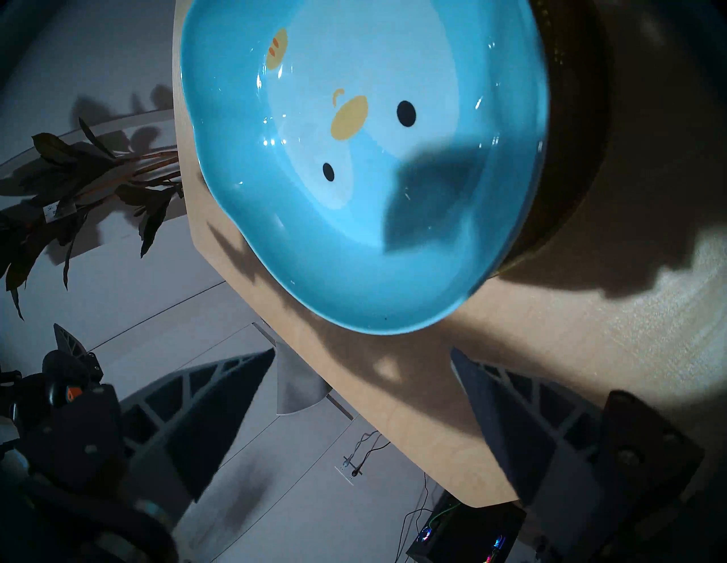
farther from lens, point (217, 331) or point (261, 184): point (217, 331)
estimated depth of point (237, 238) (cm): 36
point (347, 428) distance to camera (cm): 202
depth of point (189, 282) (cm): 187
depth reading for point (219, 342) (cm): 211
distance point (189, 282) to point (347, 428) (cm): 158
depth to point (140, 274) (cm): 152
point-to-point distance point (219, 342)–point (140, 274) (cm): 81
